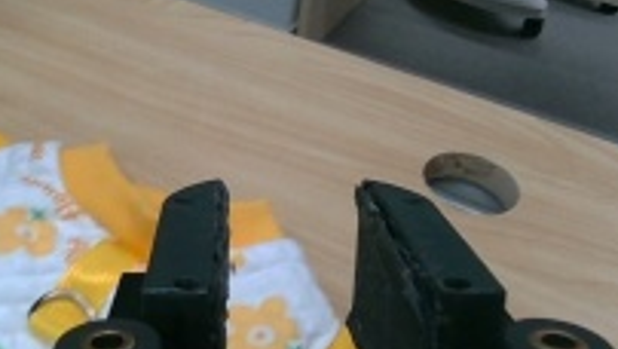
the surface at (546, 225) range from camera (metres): 0.3
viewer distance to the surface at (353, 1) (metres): 1.7
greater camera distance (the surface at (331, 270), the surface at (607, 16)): surface at (607, 16)
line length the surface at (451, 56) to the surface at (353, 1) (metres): 0.3
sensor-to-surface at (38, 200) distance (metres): 0.3
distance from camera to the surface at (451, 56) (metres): 1.6
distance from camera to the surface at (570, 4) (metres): 1.9
